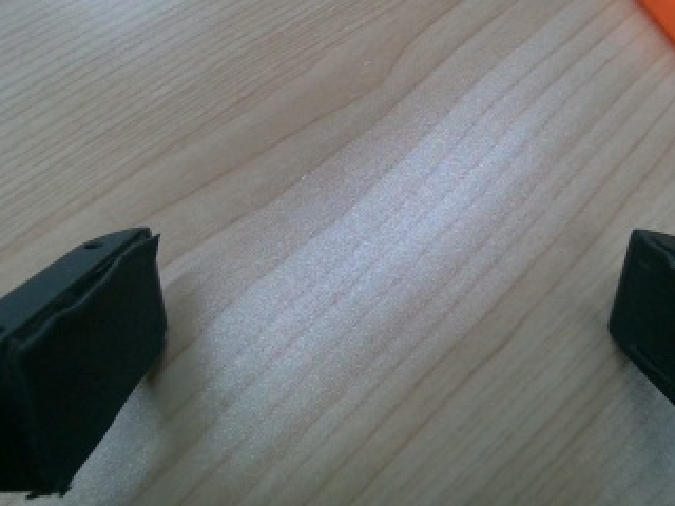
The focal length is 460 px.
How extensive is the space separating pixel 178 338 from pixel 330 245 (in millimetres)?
38

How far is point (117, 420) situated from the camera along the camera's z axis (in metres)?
0.092

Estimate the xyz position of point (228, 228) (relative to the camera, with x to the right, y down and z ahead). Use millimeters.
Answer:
(-25, -6, 107)

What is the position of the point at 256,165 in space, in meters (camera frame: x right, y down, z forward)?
(-0.020, -0.021, 0.113)

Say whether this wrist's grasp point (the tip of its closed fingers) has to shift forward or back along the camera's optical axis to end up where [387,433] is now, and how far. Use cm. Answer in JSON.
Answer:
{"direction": "back", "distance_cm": 2.2}

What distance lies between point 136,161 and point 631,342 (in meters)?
0.118

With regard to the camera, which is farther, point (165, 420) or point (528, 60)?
point (528, 60)

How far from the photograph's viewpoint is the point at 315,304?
0.327 feet

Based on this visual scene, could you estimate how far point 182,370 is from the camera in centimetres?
9.6

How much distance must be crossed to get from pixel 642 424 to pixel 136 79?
0.145 meters

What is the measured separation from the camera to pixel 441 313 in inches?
3.85

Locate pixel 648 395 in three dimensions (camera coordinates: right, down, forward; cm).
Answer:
(6.3, 2.9, 9.0)

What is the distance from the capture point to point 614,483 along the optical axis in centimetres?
8.4

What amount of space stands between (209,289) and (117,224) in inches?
1.12

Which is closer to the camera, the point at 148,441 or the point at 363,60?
the point at 148,441

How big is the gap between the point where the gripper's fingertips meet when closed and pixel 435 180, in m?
0.022

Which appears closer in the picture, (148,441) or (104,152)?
(148,441)

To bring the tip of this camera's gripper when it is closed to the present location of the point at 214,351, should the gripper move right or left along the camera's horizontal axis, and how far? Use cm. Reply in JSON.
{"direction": "left", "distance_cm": 4.1}

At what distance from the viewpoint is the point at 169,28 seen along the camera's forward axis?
0.432 feet

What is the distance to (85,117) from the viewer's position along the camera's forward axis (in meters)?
0.121

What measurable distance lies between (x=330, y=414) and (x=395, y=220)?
4.5cm

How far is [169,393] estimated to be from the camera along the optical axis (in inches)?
3.70

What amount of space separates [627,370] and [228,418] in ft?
0.270

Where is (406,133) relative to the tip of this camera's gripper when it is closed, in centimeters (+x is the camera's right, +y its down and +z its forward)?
(0.2, -3.2, 0.5)

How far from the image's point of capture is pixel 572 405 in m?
0.090
